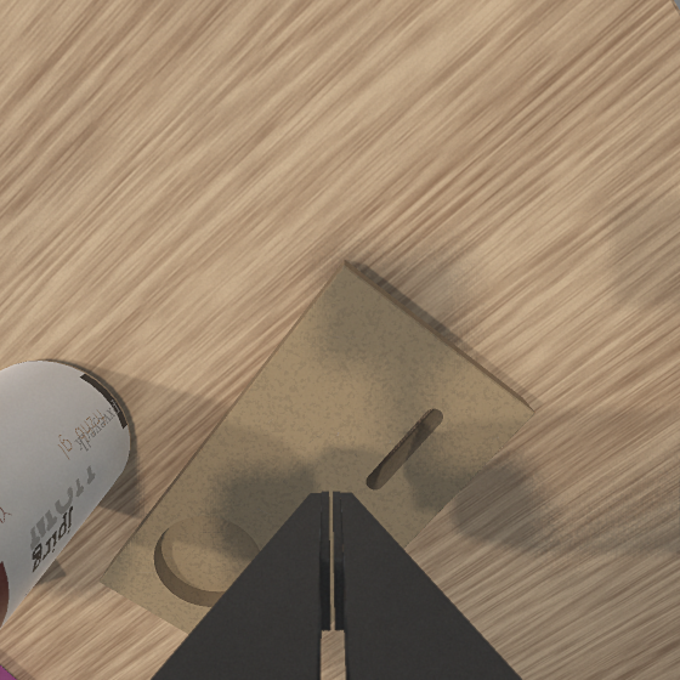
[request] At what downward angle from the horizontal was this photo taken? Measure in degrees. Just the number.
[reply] 73
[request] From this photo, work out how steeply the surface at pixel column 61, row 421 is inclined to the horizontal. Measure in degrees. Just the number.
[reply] 90
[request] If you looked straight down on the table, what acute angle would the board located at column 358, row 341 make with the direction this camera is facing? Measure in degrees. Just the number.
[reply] 35
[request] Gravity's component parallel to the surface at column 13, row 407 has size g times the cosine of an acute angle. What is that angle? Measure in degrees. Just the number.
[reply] 0
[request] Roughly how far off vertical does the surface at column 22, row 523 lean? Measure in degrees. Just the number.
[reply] 0
